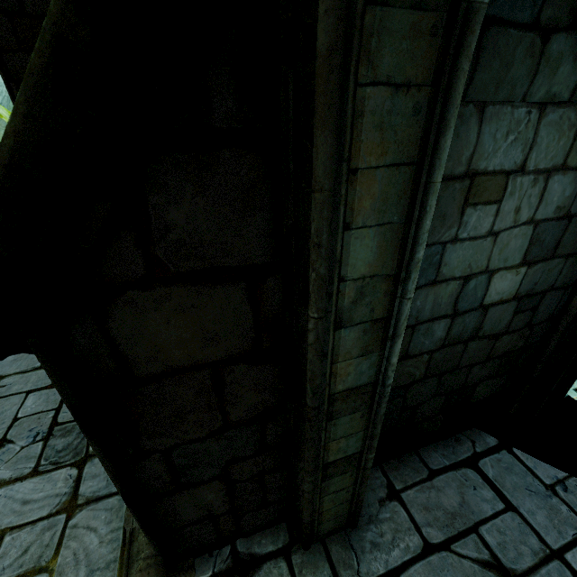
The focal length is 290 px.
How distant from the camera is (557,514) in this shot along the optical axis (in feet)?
8.58

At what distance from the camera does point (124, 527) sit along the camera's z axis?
257cm

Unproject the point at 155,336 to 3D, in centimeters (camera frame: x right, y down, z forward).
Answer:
(-59, 21, 128)

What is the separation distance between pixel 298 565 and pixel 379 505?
87 centimetres

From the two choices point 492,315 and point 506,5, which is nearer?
point 506,5

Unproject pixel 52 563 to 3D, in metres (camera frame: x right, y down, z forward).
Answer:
(-1.94, 2.25, 2.37)

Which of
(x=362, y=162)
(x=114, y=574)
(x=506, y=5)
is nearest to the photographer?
(x=362, y=162)

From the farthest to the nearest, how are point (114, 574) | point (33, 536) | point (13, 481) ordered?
point (13, 481)
point (33, 536)
point (114, 574)

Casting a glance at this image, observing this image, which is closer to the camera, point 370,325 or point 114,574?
point 370,325

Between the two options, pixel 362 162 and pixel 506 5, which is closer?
pixel 362 162

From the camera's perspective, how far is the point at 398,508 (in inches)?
105

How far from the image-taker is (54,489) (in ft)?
9.30

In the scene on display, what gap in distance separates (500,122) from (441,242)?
0.66 metres

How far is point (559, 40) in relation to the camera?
140 centimetres

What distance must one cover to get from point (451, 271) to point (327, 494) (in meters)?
1.79

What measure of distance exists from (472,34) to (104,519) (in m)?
4.02

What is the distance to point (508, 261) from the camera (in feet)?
6.81

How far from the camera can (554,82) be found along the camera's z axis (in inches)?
59.3

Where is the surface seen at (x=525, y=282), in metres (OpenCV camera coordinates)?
(1.85, -0.05, 2.26)

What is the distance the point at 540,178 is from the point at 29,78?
246cm

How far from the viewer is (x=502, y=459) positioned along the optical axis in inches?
120

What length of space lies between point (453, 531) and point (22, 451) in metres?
4.43

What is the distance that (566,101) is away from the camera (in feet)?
5.25
